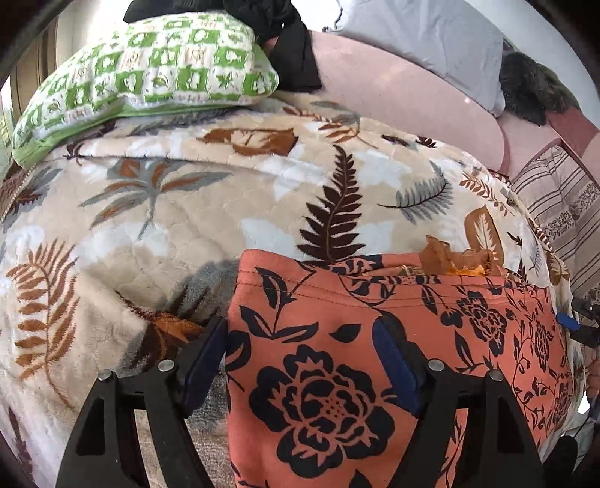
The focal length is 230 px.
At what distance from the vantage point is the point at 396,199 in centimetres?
28.3

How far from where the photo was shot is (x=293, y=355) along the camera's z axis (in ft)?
0.40

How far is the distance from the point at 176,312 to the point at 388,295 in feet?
0.52

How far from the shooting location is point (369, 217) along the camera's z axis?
24.7cm

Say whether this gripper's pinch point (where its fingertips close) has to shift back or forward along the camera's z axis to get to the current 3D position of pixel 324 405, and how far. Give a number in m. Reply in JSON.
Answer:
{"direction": "back", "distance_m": 0.024}

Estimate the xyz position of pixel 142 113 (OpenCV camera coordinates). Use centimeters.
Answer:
(-24.6, -22.6, 24.4)

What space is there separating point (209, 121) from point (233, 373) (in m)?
0.35

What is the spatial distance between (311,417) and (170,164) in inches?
11.07

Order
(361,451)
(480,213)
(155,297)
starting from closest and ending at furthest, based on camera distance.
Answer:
(361,451), (155,297), (480,213)

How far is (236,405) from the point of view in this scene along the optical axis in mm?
98

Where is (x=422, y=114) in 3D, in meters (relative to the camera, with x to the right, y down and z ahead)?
(0.283, -0.332, 0.399)

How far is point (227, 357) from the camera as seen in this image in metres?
0.11

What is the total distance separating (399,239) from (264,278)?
167mm

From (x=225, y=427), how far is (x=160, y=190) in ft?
0.72

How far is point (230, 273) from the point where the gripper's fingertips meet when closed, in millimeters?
70

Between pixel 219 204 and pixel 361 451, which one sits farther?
pixel 219 204

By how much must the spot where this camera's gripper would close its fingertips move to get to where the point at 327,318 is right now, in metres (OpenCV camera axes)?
(0.018, 0.003, 0.010)

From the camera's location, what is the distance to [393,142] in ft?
1.24

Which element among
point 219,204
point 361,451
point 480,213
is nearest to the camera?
point 361,451

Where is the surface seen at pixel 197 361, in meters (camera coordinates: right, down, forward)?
(-0.039, 0.039, 0.075)

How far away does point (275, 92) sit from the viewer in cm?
35.2

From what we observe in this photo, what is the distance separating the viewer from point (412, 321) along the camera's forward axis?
6.07 inches

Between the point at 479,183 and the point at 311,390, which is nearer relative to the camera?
the point at 311,390

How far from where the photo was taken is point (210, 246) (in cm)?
17.9

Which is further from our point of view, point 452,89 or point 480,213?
point 452,89

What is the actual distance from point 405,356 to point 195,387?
0.08 meters

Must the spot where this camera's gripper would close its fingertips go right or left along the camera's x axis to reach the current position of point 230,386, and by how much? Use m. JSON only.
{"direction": "left", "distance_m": 0.036}
